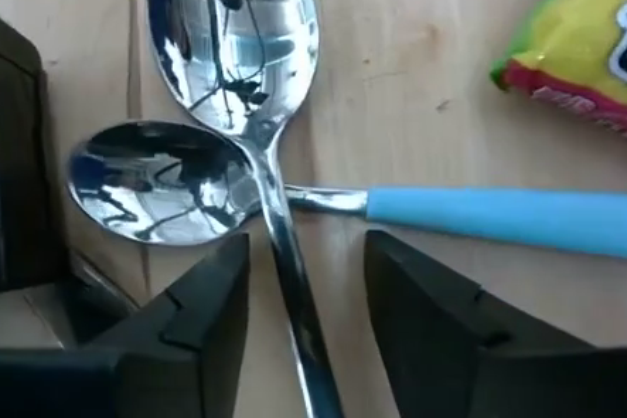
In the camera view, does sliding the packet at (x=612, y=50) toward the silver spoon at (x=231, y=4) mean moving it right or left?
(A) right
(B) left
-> B
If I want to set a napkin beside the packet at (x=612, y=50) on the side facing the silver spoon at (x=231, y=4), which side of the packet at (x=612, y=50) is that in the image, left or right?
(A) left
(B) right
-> A
